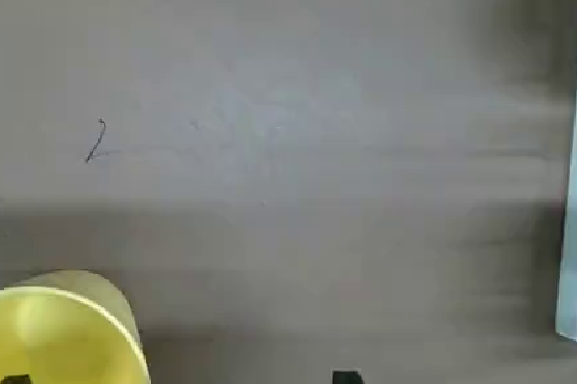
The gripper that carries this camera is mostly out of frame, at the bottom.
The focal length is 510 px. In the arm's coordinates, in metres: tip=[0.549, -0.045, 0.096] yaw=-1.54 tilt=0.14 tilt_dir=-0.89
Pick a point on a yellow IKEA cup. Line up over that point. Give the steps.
Yellow IKEA cup: at (60, 329)
Where the gripper would land: (177, 304)
Error right in the image ≈ -0.055 m
Error up in the image ≈ -0.009 m
Image right, in the arm's axes = (cos(yaw), sin(yaw)) = (cos(-1.54), sin(-1.54)) = (0.031, -1.000)
Image up, in the arm's axes = (-sin(yaw), cos(yaw)) = (1.000, 0.031)
Move = error right * image right + error up * image up = -0.055 * (0.031, -1.000) + (-0.009) * (1.000, 0.031) = (-0.011, 0.055) m
Target = tip + move = (0.549, -0.045) + (-0.011, 0.055) = (0.538, 0.010) m
Length of the move = sqrt((-0.011)^2 + 0.055^2) = 0.056 m
Lined up to begin with (within 0.02 m)? 0.056 >= 0.02, so no
